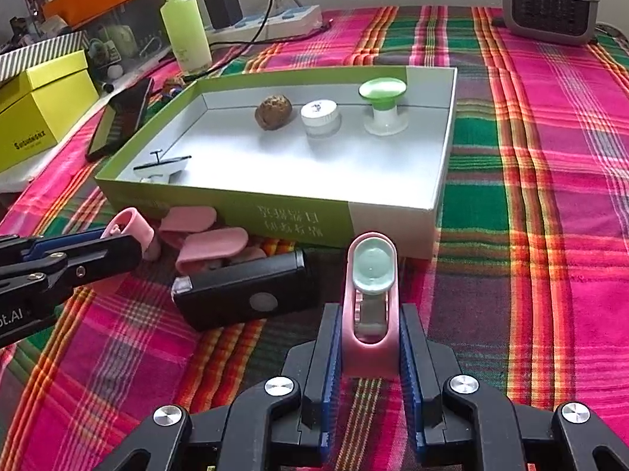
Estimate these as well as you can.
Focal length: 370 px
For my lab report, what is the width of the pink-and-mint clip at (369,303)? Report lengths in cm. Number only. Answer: 2
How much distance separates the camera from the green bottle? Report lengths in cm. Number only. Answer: 36
